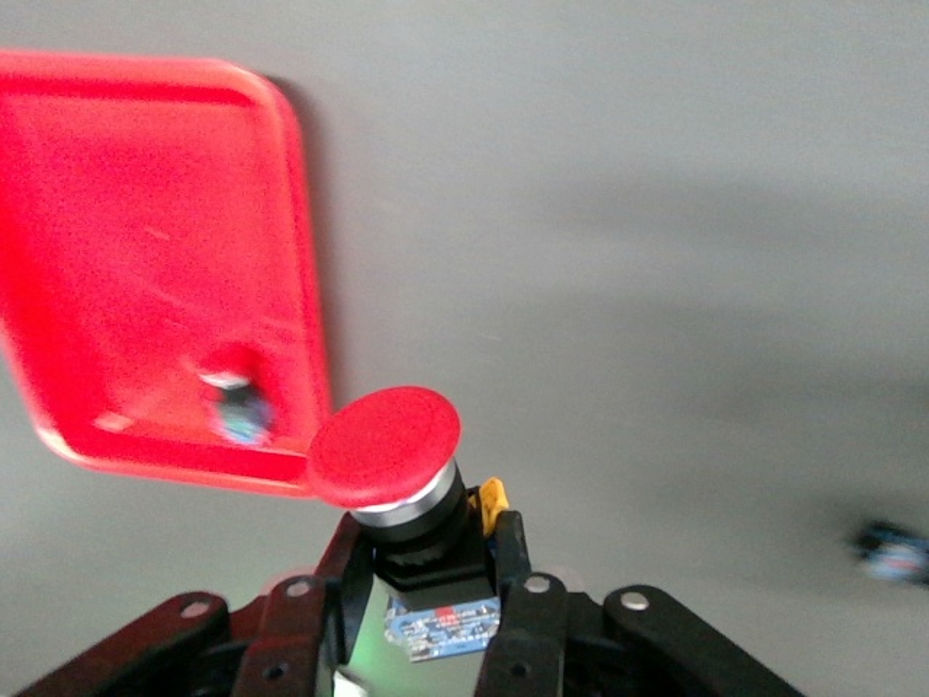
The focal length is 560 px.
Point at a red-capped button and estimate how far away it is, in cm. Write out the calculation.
Position in the image: (382, 449)
Opposite edges: (312, 484), (456, 412)
Size in pixels = √((456 − 312)² + (484 − 412)²) = 161 px
Real size ≈ 3.6 cm
Depth = focal length × real size ÷ size in pixels = 560 × 3.6 ÷ 161 = 12.5 cm
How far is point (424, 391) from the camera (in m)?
0.14
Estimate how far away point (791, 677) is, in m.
0.52
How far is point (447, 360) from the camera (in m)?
0.42
